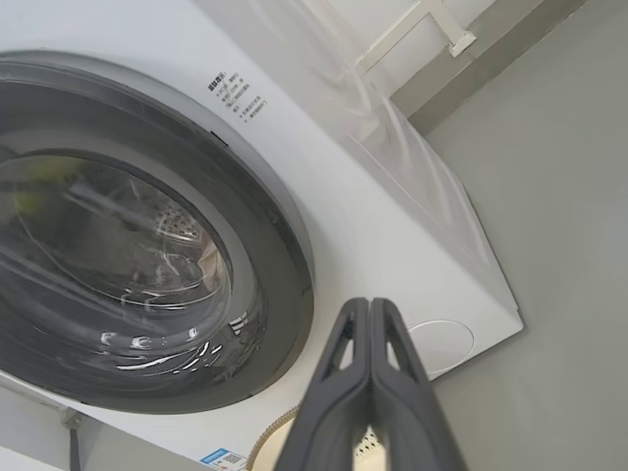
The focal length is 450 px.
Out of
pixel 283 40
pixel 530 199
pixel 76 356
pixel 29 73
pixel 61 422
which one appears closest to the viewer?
pixel 29 73

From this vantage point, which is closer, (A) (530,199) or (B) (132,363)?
(B) (132,363)

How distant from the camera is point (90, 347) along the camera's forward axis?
597mm

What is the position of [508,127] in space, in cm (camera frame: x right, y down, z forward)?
(40.6, -22.5, 89.6)

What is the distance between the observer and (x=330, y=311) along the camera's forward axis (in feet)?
1.769

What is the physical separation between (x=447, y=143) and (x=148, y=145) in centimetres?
83.7

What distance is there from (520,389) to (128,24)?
0.554 m

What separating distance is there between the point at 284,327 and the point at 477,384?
0.900 ft

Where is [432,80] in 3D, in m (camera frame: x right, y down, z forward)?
(0.308, -0.398, 1.127)

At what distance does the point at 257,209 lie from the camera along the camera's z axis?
0.408 metres

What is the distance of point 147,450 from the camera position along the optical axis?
4.097ft

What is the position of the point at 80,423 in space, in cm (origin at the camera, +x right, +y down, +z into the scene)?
(-90.1, 73.2, 179.7)

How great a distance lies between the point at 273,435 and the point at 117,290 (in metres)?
0.298

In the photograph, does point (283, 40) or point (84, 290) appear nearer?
point (283, 40)

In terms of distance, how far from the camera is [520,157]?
80.0 centimetres

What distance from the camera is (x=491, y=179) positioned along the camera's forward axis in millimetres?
827

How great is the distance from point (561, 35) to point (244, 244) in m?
0.939

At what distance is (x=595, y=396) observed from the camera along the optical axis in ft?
1.440

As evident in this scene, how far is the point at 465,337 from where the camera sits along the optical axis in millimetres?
553

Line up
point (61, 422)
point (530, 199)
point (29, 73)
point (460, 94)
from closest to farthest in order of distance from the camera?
point (29, 73), point (530, 199), point (460, 94), point (61, 422)

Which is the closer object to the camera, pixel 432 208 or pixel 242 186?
pixel 242 186

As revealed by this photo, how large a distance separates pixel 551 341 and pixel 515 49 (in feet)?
2.588

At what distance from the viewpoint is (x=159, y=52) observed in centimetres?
38.2
